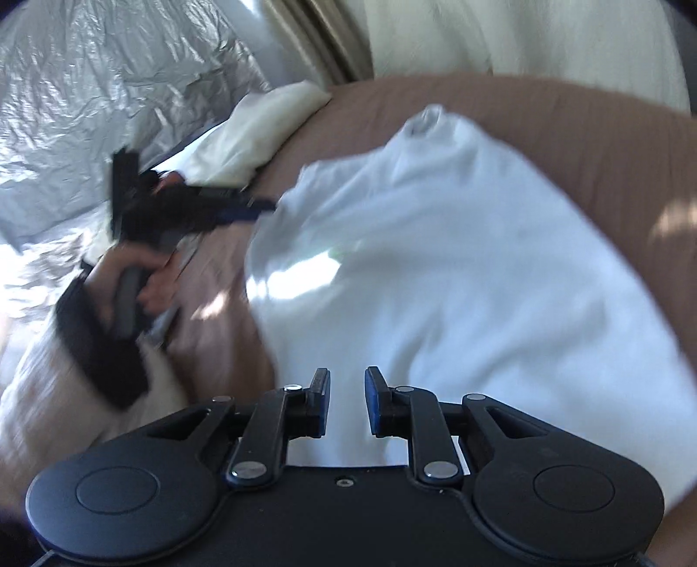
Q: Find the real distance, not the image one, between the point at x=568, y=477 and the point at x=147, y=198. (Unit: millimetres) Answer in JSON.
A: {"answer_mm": 326}
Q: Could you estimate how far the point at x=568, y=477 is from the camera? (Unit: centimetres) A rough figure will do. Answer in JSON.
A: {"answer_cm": 4}
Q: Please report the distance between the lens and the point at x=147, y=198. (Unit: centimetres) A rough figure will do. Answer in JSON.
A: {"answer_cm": 25}
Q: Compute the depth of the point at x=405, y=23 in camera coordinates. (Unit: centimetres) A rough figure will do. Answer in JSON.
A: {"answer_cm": 57}
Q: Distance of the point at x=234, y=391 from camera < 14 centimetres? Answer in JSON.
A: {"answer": false}
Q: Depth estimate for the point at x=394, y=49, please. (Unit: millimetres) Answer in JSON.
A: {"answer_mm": 662}
